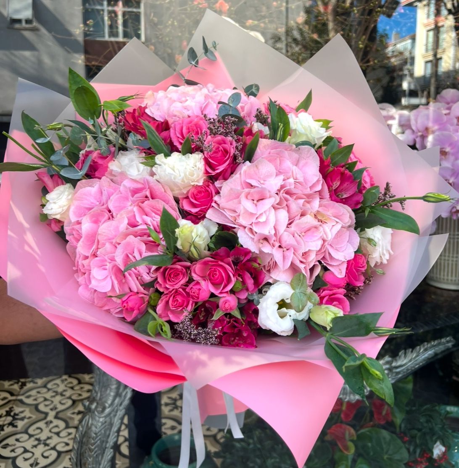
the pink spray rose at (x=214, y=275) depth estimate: 0.715 m.
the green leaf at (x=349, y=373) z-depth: 0.676 m.
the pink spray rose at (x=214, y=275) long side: 0.047 m.
